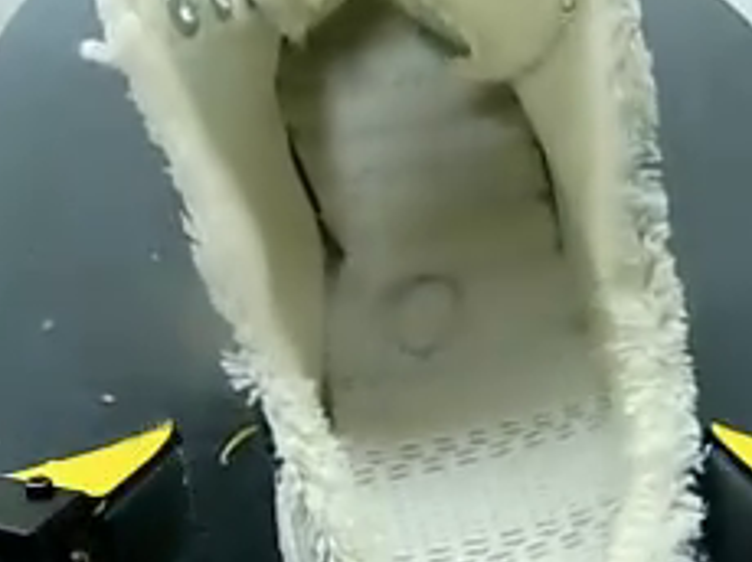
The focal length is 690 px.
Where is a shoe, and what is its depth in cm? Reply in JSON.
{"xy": [478, 537], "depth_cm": 12.2}
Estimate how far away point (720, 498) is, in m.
0.10
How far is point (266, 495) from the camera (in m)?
0.14
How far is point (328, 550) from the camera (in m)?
0.09
